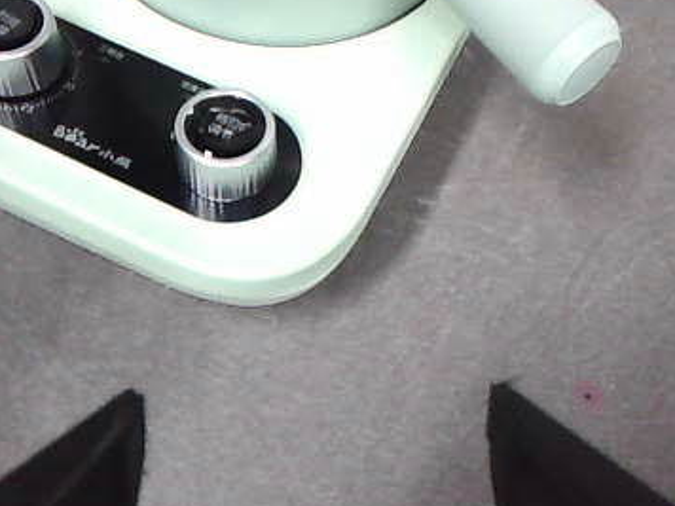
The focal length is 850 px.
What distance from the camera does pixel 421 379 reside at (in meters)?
0.316

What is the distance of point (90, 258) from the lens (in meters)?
0.328

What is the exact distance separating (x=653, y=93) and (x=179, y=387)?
25.0cm

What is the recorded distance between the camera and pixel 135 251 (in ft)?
0.904

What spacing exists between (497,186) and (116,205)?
164 mm

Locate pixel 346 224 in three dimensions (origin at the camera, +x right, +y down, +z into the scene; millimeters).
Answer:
(3, -9, 283)

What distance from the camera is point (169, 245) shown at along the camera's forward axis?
0.891 ft

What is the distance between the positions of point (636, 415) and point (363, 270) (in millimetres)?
113

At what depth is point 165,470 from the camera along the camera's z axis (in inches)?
11.50

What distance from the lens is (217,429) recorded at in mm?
301

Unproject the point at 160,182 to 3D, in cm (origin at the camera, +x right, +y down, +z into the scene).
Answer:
(-5.9, -2.3, 28.1)

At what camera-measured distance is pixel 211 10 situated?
30.4 cm

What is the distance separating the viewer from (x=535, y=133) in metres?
0.377

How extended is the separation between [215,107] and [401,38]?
8.6 cm

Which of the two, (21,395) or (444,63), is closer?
(21,395)

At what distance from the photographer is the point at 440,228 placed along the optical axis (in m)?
0.350

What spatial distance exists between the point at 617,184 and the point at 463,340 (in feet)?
0.338

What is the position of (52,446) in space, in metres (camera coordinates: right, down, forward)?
(-0.034, 0.023, 0.102)

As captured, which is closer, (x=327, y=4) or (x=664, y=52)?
(x=327, y=4)

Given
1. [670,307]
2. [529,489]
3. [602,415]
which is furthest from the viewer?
[670,307]

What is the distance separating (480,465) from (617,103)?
0.183 m

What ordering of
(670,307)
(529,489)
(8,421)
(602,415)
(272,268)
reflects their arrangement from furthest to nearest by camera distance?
(670,307)
(602,415)
(8,421)
(272,268)
(529,489)
